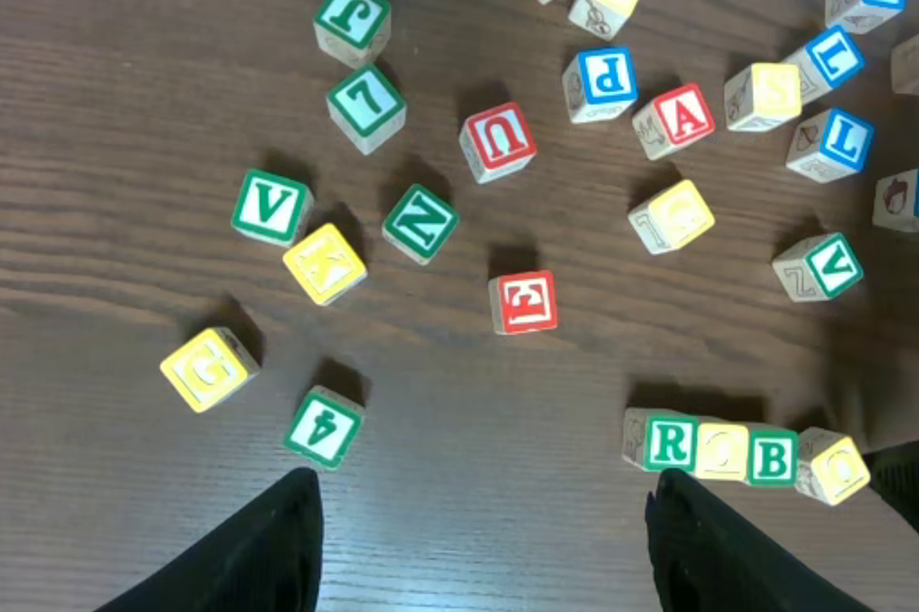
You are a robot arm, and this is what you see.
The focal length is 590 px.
Prompt: Exercise: find the lateral displacement from the fingertips to the yellow block at (723,438). Reply in plain English.
Response: 13.2 cm right, roughly.

Prompt: Lateral shift needed to align the end effector with the red-lettered cube at (523,297)? Reply in plain English.
Response: Something like 2.2 cm right.

Prompt: fingertips to the yellow block at (723,438), forward component along the approach axis only? Reply in plain English.
Response: About 18.2 cm, forward only.

Prompt: Measured only along the gripper's pointing direction, how far away from the fingertips is the red-lettered cube at (523,297)? Reply in plain English.
Response: 20.3 cm ahead.

